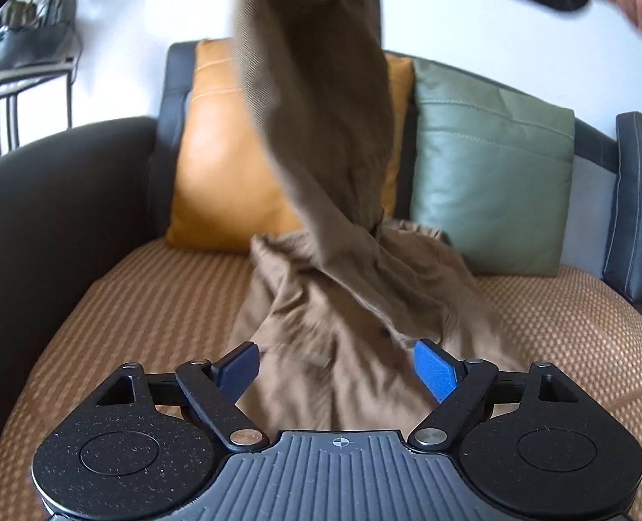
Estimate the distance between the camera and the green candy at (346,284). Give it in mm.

I can't spot any green candy.

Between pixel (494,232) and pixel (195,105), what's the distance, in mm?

About 589 mm, straight-line.

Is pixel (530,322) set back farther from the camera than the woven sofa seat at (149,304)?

yes

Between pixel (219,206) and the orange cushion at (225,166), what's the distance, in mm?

Around 67 mm, point to point.

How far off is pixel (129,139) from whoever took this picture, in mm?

508 mm or so.

